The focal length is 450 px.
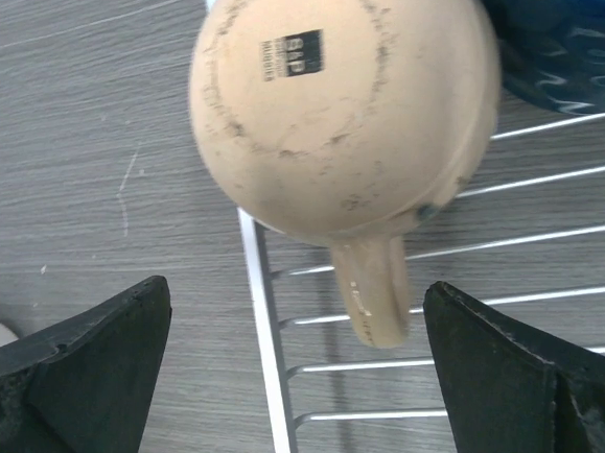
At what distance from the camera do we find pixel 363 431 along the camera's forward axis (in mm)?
249

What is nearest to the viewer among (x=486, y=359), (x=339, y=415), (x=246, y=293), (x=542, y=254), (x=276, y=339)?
(x=486, y=359)

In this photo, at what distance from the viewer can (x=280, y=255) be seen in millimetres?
265

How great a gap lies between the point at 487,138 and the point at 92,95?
0.277 meters

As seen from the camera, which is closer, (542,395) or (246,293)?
(542,395)

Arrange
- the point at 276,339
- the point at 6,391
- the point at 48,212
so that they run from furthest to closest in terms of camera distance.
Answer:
1. the point at 48,212
2. the point at 276,339
3. the point at 6,391

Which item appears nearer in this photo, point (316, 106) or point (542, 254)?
point (316, 106)

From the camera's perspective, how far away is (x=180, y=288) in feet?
0.949

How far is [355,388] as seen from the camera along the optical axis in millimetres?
251

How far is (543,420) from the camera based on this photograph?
0.245 feet

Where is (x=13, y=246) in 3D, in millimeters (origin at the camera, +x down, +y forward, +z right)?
(15, 339, -218)

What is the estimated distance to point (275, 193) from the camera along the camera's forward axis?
13.0 cm

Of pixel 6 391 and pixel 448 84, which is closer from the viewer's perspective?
pixel 6 391

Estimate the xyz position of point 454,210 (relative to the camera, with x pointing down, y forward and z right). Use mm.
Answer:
(-8, 232, 78)

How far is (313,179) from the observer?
0.123m

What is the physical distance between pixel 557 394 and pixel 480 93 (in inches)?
3.12

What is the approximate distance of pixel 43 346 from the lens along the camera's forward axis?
0.088m

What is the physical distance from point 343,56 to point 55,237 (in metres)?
0.286

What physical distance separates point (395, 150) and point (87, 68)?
276 millimetres

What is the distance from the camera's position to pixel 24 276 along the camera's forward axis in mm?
335

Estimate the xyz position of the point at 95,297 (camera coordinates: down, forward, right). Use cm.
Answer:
(5.0, 31.3, -14.4)

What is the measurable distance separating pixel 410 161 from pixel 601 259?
0.148 metres

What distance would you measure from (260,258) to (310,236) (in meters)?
0.064
